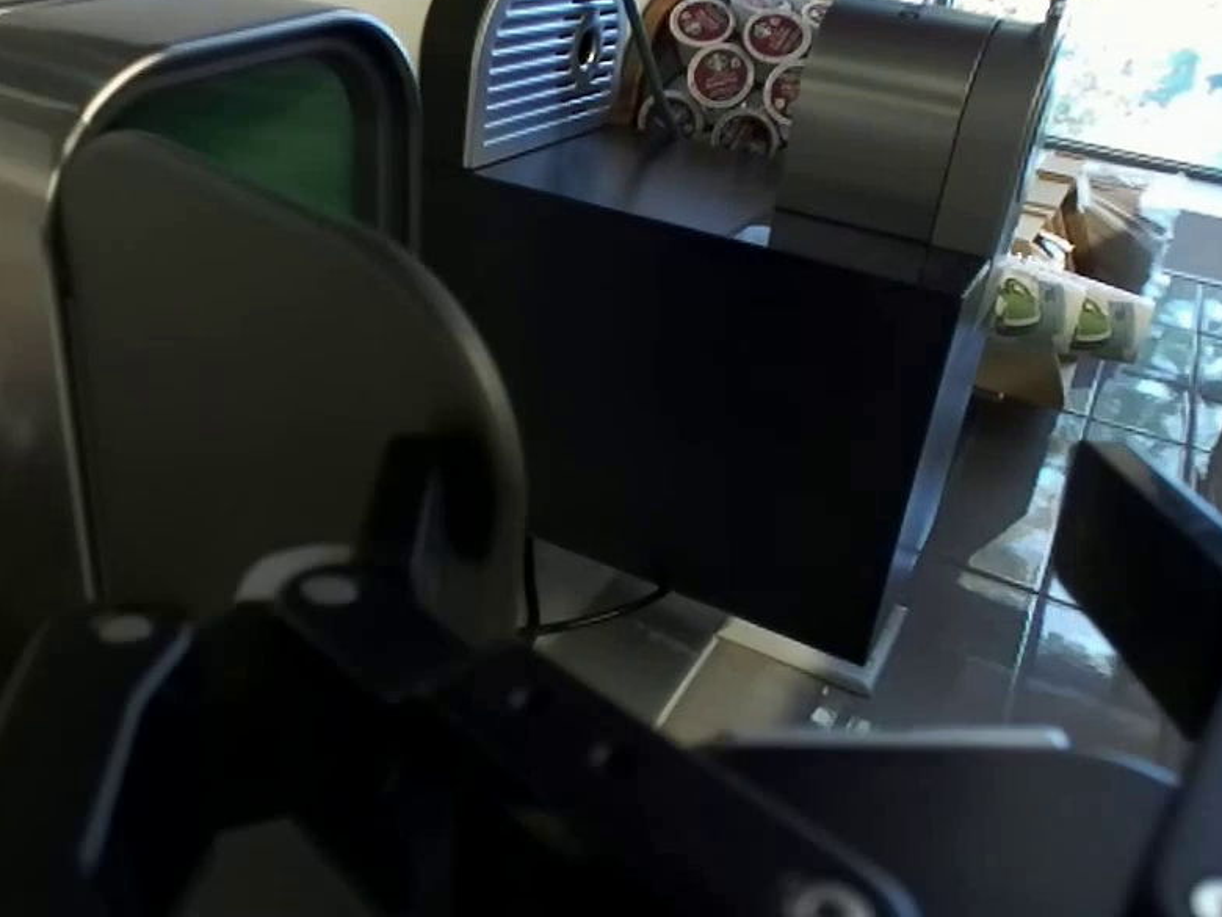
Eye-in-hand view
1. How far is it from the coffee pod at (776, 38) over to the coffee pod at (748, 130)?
The distance is about 7.1 cm.
